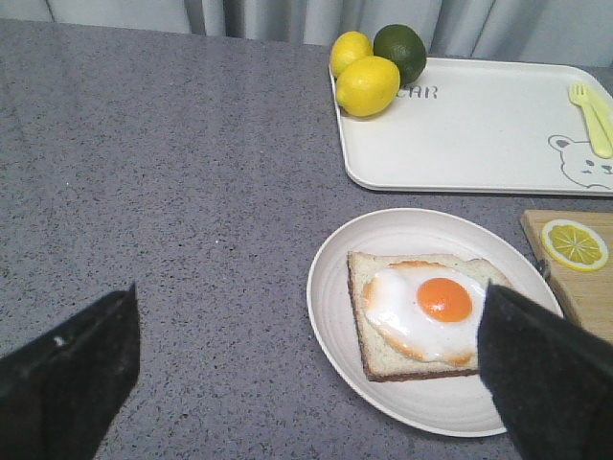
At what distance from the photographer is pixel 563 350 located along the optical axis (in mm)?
80

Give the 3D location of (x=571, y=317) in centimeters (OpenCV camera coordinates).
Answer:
(21.5, 8.9, 38.7)

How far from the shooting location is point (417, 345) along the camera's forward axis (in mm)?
340

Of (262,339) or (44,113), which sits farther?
(44,113)

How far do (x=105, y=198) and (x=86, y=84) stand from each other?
0.657ft

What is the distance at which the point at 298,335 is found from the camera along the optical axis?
361 mm

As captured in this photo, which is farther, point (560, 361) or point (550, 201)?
point (550, 201)

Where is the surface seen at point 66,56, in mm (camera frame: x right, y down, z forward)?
(-307, -195, 605)

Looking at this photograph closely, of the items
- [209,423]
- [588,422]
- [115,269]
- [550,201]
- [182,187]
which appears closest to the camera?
[588,422]

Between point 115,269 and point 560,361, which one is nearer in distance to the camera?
point 560,361

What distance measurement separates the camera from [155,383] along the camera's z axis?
326 millimetres

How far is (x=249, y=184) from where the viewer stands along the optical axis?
47.2 centimetres

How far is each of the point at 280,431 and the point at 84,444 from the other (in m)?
0.252

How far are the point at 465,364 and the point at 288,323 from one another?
0.132m

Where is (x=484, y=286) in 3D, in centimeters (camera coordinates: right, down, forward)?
(14.3, 6.2, 38.1)

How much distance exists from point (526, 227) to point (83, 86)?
51.4 cm

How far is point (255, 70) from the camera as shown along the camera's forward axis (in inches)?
24.46

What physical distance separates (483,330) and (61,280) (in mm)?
360

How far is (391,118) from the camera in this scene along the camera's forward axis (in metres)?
0.569

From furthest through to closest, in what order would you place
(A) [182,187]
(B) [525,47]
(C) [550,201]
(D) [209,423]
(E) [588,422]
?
(B) [525,47], (C) [550,201], (A) [182,187], (D) [209,423], (E) [588,422]

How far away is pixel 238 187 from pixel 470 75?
39.0 centimetres

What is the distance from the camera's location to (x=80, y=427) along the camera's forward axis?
0.082m

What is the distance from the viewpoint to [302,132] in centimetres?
53.7
